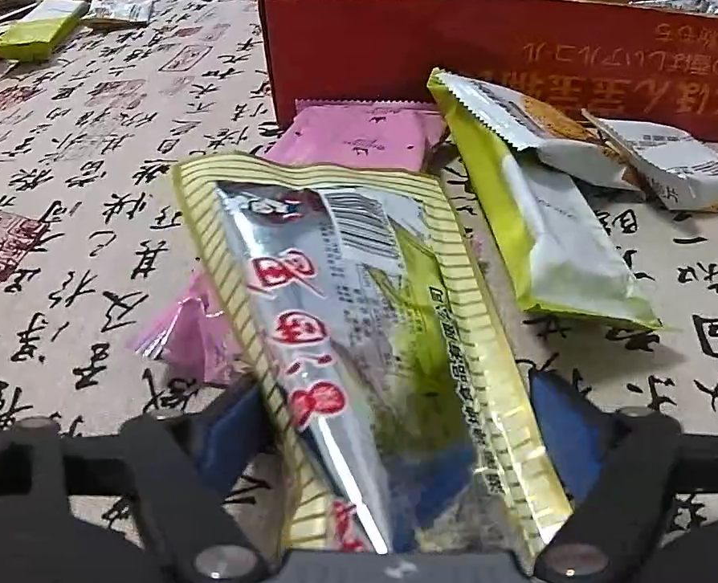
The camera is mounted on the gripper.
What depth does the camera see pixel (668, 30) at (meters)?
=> ~0.228 m
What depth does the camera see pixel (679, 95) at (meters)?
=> ~0.253 m
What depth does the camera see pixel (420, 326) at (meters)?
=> ~0.144 m
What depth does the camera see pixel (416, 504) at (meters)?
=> ~0.119 m
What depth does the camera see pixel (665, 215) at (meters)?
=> ~0.226 m
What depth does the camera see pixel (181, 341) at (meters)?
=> ~0.168 m
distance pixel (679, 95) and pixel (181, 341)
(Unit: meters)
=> ~0.249 m
